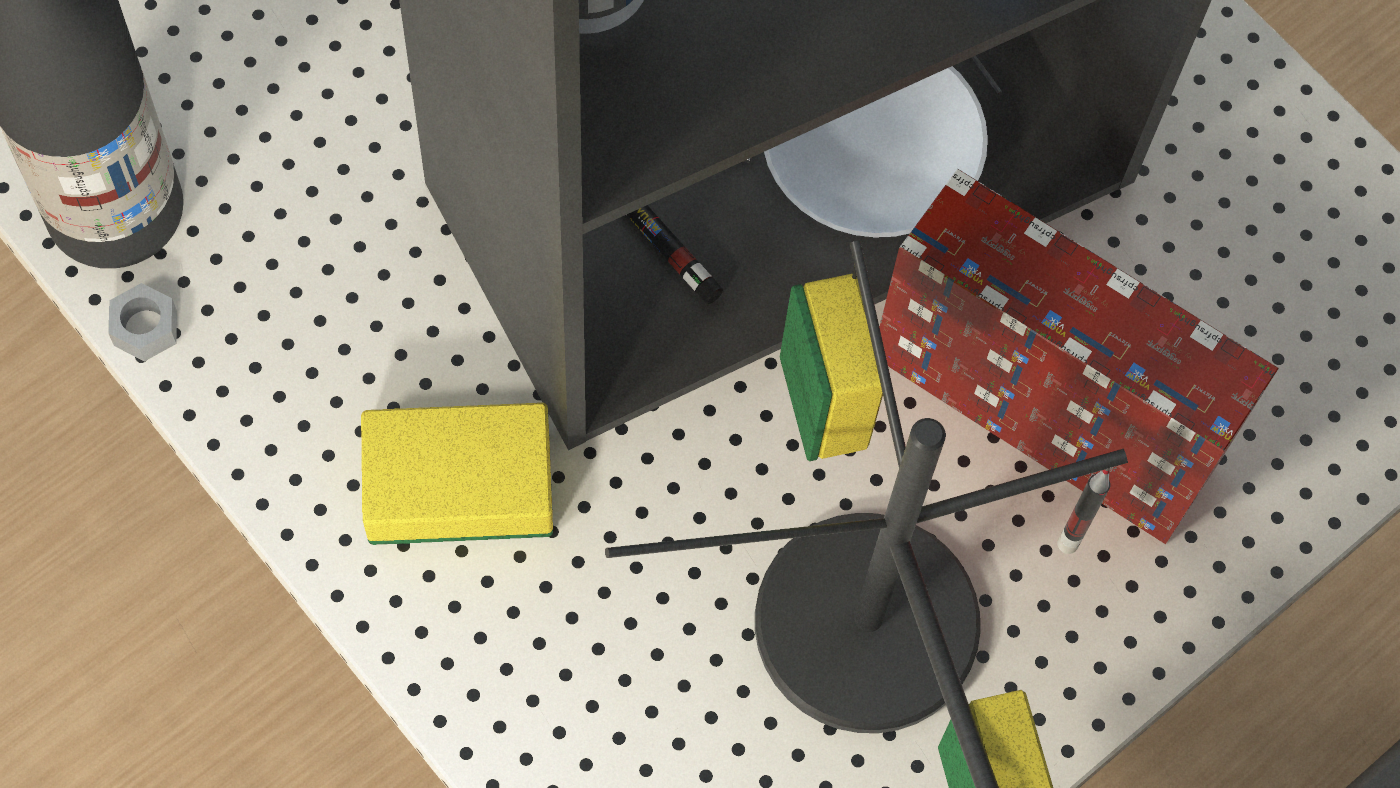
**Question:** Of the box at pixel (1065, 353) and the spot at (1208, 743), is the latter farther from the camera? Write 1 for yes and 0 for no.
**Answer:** 1

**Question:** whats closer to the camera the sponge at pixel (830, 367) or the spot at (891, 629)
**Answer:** sponge at pixel (830, 367)

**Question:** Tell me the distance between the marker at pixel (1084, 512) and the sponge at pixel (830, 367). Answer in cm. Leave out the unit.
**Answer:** 20

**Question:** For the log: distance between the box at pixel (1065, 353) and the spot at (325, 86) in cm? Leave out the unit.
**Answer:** 53

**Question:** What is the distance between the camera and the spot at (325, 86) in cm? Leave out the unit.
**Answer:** 170

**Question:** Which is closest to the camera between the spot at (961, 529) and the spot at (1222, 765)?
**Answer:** spot at (961, 529)

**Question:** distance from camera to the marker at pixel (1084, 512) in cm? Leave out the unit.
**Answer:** 146

